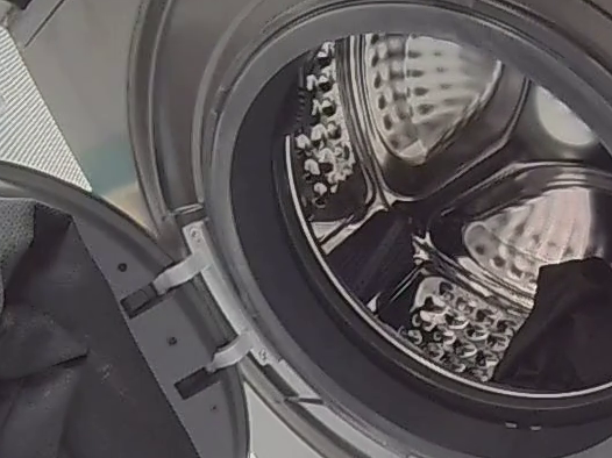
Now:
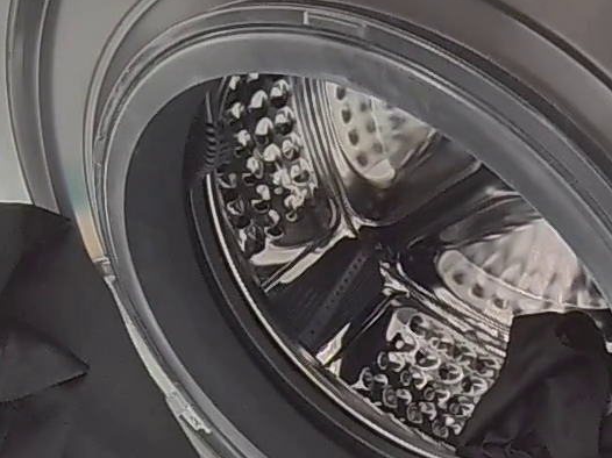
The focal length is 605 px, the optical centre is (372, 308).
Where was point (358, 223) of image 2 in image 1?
[392, 199]
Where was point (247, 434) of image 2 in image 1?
[317, 365]
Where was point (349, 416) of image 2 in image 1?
[402, 353]
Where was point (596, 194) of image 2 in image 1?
out of view
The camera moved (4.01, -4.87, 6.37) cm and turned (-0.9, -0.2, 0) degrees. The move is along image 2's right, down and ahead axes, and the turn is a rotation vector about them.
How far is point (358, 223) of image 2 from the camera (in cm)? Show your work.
In image 1: (392, 199)
Lens distortion: small
Corrected for the turn = (392, 199) rotated by (0.9, 0.2, 0) degrees = (394, 189)
Disparity in x = 394 - 358 = 36 px
Pixels from centre = 394 - 372 = 22 px
Depth = (focal length * move right - pixels from centre * move ahead) / disparity = (605 * 4.01 - 22 * 6.37) / 36 = (2426.05 - 140.14) / 36 = 2285.91 / 36 = 63.5 cm
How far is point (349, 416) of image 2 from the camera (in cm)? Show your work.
In image 1: (402, 353)
Lens distortion: small
Corrected for the turn = (402, 353) rotated by (0.9, 0.2, 0) degrees = (404, 343)
Disparity in y = 343 - 416 = -73 px
Pixels from centre = 343 - 308 = 35 px
Depth = (focal length * move down - pixels from centre * move ahead) / disparity = (605 * (-4.87) - 35 * 6.37) / (-73) = (-2946.35 - 222.95) / (-73) = -3169.3 / (-73) = 43.4 cm
